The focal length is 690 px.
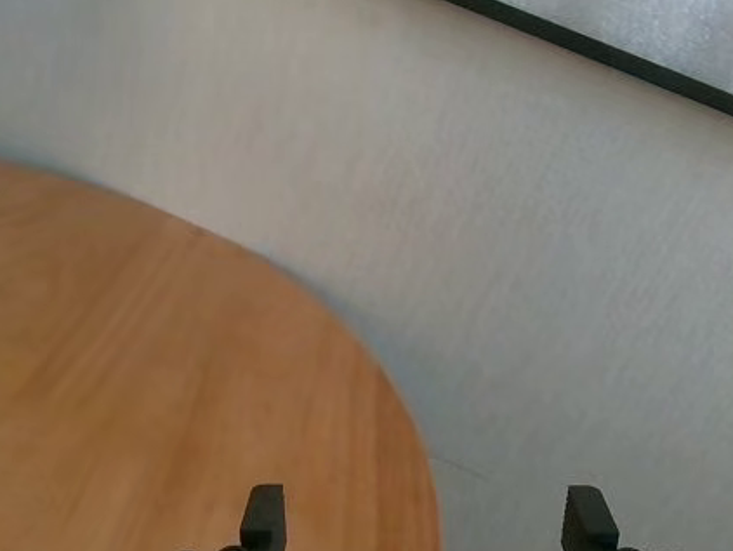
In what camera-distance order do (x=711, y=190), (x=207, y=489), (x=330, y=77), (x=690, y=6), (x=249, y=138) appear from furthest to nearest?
(x=249, y=138) > (x=330, y=77) > (x=711, y=190) > (x=690, y=6) > (x=207, y=489)

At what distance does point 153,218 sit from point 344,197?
16.5cm

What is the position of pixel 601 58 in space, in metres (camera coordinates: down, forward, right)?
(-0.141, 0.453, 0.154)

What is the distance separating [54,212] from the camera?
21.14 inches

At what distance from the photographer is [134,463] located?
0.335m

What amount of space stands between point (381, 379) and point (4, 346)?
0.768ft

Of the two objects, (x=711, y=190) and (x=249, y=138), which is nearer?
(x=711, y=190)

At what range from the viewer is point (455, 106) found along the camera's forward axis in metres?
0.509

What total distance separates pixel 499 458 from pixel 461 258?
0.187 meters

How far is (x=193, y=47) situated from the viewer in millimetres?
550

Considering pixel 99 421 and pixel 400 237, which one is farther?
pixel 400 237

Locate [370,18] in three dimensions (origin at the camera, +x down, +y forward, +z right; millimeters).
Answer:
(-184, 506, 3)

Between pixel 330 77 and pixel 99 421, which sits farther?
pixel 330 77

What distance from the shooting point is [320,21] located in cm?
51.7

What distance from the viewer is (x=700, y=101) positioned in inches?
17.78

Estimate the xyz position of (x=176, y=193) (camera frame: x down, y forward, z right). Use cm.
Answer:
(-6.9, 59.7, -16.3)

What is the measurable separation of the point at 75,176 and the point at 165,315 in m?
0.230

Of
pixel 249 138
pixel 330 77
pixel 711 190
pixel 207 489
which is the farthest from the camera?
pixel 249 138

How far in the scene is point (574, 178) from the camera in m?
0.502

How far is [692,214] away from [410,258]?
211 millimetres

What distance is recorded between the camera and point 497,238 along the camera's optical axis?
533mm

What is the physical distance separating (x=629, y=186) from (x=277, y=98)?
0.274 metres

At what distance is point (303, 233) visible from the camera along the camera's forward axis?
0.577 meters
